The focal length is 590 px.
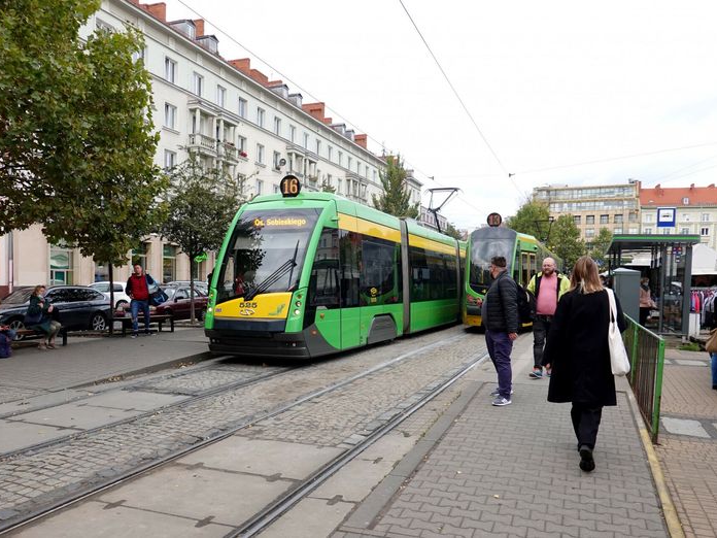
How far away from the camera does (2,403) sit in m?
7.27

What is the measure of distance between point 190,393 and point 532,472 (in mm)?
4955

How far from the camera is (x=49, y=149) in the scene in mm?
11339

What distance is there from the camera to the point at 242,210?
1138 centimetres

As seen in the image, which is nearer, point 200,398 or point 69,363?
point 200,398

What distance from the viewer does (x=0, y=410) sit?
22.7 feet

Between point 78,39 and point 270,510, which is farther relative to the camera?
point 78,39

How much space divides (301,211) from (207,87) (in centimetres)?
3190

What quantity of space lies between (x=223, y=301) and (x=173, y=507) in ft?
21.7

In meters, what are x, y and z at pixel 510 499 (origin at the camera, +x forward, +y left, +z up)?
(4.19, -1.08, -1.64)

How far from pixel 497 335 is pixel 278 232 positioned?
4907 millimetres

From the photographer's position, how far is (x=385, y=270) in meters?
13.2

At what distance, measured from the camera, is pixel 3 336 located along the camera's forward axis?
10903mm

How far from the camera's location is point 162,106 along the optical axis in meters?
35.6

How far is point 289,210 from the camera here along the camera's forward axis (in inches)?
430

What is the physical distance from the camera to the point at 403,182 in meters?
41.8

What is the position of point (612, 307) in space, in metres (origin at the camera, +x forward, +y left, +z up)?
(5.06, -2.19, -0.33)

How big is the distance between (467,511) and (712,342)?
606 cm

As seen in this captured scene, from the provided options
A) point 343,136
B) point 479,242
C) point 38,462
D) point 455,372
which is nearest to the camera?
point 38,462

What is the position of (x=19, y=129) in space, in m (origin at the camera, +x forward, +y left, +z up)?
(10.35, 5.96, 2.45)

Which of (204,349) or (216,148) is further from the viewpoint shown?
(216,148)

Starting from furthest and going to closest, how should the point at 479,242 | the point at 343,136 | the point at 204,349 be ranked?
the point at 343,136
the point at 479,242
the point at 204,349

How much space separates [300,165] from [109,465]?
47.8m
